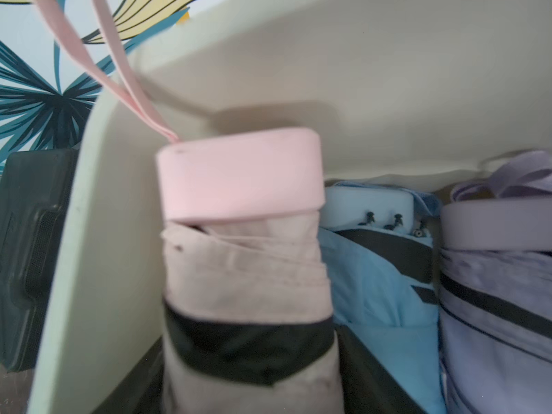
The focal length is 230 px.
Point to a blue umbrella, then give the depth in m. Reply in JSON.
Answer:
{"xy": [378, 286], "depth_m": 0.117}

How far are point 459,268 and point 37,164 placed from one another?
0.42 meters

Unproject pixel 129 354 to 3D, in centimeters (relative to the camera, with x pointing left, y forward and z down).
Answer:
(5.6, 8.3, 5.2)

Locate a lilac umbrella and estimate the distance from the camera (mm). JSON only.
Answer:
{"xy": [511, 286], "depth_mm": 112}

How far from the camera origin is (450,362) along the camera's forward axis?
122mm

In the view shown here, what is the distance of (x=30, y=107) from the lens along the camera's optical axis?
0.31 m

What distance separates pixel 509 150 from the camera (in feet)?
0.35

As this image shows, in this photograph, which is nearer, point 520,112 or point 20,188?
point 520,112

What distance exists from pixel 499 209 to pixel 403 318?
0.07 m

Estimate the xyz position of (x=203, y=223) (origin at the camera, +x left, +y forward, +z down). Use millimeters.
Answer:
(22, 68, 5)

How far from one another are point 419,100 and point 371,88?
18mm

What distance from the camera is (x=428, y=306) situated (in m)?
0.12

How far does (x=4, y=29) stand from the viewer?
0.726 ft

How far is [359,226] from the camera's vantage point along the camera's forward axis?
0.421 ft

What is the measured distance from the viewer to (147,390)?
6.3cm

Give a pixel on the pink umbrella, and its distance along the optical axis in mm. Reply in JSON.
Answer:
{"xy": [239, 179], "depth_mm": 68}

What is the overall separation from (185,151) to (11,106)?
439 millimetres

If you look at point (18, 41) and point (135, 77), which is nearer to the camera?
point (135, 77)

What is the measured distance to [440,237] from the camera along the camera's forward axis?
138 millimetres

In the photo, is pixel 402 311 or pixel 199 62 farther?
pixel 402 311
